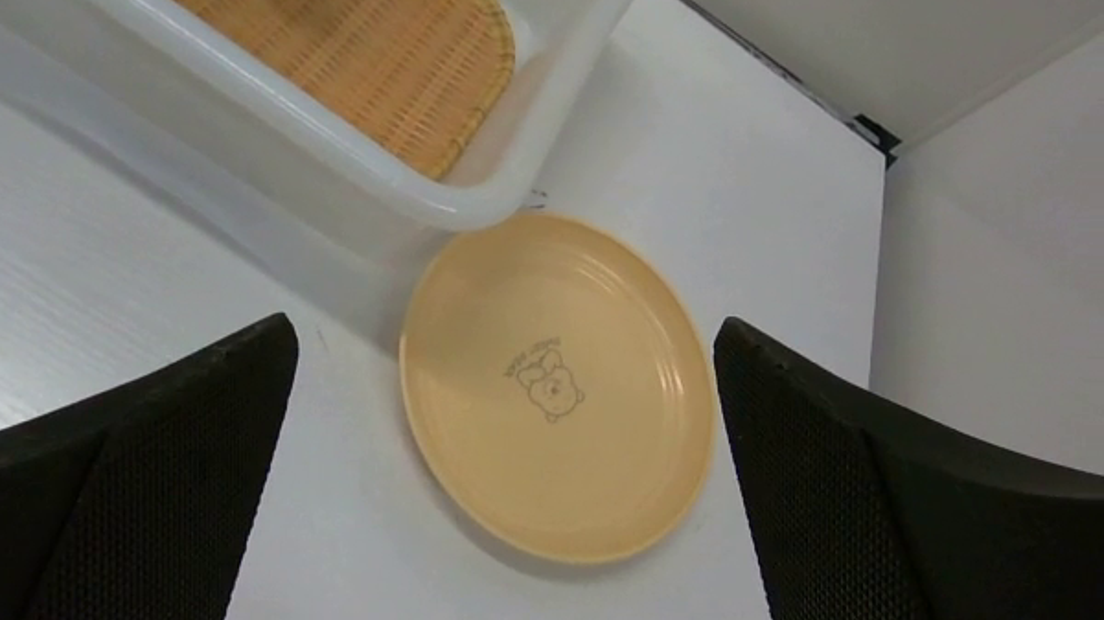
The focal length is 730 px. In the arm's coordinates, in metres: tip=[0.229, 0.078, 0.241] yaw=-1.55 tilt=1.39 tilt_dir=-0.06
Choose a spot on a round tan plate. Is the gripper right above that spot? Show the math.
Round tan plate: pixel (562, 383)
Where the gripper would land: (310, 500)
Offset right in the picture ≈ 0.134 m
Offset up in the picture ≈ 0.075 m
Picture right, in the arm's axes = (cos(yaw), sin(yaw)) = (cos(-1.55), sin(-1.55)) = (0.021, -1.000)
Picture up, in the arm's axes = (-sin(yaw), cos(yaw)) = (1.000, 0.021)
Move = offset right * picture right + offset up * picture up = 0.134 * (0.021, -1.000) + 0.075 * (1.000, 0.021) = (0.078, -0.132) m
Goal = tip + move = (0.229, 0.078) + (0.078, -0.132) = (0.307, -0.054) m
Length of the move = sqrt(0.078^2 + (-0.132)^2) = 0.153 m
Lined up (within 0.02 m)? 0.153 >= 0.02, so no
